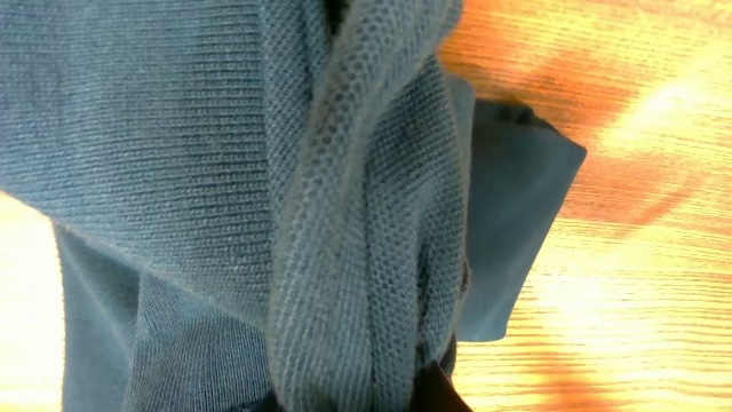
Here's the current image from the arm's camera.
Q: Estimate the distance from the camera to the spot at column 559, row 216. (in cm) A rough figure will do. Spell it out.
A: twenty-six centimetres
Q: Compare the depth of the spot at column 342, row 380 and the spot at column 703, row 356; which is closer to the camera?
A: the spot at column 342, row 380
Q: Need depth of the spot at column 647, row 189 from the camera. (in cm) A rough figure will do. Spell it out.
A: twenty-six centimetres
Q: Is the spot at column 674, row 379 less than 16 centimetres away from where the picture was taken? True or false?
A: false
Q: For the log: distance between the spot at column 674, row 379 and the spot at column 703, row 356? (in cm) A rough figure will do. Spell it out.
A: three centimetres
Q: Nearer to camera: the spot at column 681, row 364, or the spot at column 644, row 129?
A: the spot at column 644, row 129
